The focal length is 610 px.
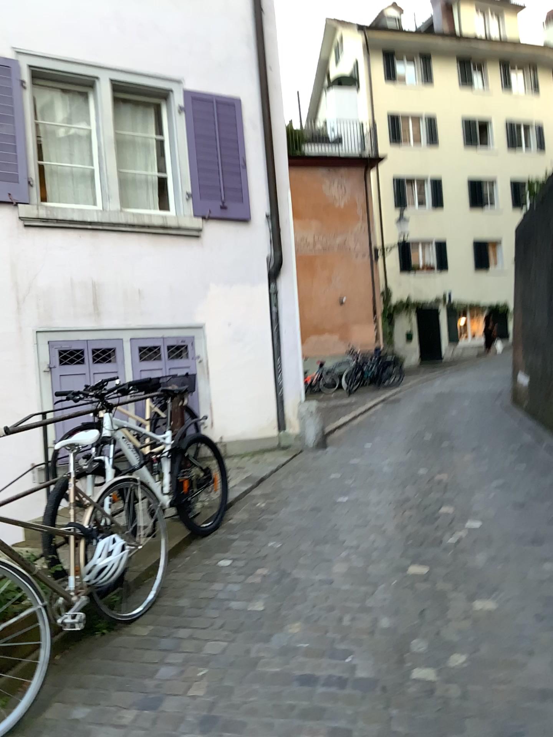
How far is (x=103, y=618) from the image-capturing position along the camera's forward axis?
287 cm

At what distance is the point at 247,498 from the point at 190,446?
0.98m

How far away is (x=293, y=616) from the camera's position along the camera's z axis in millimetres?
2912

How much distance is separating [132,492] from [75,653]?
817 mm

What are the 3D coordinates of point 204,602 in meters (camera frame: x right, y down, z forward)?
(-0.36, 1.22, 3.12)

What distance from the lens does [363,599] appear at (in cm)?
305

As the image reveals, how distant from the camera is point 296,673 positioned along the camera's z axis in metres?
2.43

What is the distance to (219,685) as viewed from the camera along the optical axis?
2.37 m

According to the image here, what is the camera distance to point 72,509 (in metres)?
2.97

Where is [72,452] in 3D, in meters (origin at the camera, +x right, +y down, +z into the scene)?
(-0.97, 0.44, 2.94)

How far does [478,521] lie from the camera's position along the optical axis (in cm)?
405

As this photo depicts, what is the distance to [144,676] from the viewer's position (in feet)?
8.05

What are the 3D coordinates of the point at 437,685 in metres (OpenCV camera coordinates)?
(0.61, 1.21, 2.29)

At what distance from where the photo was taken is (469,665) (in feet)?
7.93
